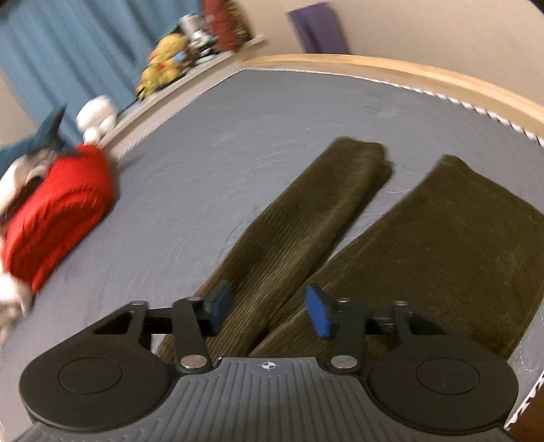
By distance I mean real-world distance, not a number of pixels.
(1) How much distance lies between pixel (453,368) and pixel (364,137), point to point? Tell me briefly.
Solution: Around 454 millimeters, point to point.
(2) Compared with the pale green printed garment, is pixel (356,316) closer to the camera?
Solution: I can't tell, because I don't see any pale green printed garment.
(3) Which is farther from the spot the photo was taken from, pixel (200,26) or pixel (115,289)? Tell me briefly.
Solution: Pixel (200,26), I'd say.
